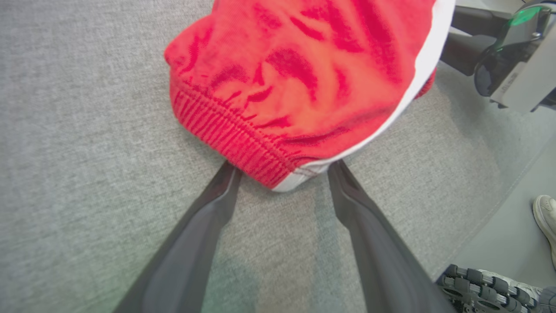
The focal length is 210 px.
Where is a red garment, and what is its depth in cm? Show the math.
Location: (300, 73)
Endpoints: (170, 95), (415, 95)
Apparent span = 415 - 170 = 245 px
True span ≈ 10.2 cm
Distance = focal length * true span / apparent span = 210 * 10.2 / 245 = 8.7 cm
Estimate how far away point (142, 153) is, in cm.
8.8
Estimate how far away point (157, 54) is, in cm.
10.6
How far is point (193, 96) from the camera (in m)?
0.079
